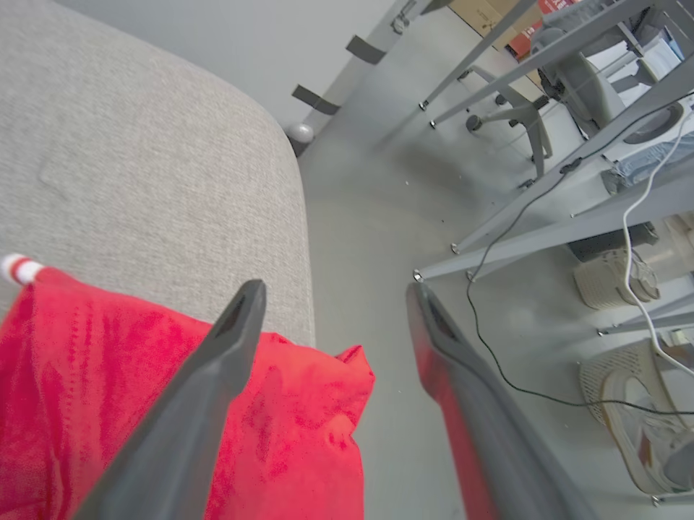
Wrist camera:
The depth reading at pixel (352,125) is 114 centimetres.
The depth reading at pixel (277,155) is 33 centimetres.
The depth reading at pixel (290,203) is 31 centimetres.
